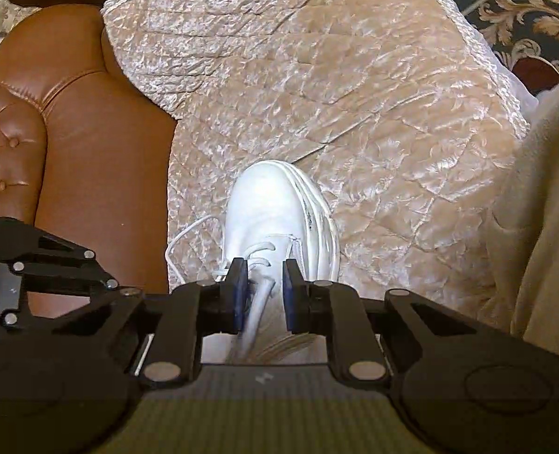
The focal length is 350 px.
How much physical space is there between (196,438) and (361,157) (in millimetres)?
302

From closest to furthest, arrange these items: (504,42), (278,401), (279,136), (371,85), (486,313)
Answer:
(278,401)
(486,313)
(371,85)
(279,136)
(504,42)

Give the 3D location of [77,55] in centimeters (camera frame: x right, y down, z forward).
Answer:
(-47.1, -39.3, 63.8)

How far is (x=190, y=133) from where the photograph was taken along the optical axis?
613 mm

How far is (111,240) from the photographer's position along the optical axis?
55.6 cm

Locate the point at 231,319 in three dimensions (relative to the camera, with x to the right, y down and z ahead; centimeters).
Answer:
(-1.3, 2.6, 9.6)

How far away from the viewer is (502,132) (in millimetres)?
235

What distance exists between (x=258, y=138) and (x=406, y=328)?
1.306 feet

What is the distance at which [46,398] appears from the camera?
0.044 m

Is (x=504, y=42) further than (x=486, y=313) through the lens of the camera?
Yes

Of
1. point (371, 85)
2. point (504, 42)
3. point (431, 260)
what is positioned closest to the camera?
point (431, 260)

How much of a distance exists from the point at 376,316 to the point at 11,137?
772mm

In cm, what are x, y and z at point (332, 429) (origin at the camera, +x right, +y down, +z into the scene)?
(0.8, 3.1, 4.7)

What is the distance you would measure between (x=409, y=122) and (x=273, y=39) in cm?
29.0

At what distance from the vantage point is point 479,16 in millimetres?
571

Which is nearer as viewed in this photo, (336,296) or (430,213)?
(336,296)

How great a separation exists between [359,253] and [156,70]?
1.841ft

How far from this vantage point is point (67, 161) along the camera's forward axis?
1.904 ft

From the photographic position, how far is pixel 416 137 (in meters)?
0.276

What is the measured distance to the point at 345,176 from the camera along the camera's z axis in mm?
327

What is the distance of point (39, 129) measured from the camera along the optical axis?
0.587 meters

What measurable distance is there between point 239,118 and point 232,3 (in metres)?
0.231

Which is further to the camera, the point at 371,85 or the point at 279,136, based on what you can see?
the point at 279,136
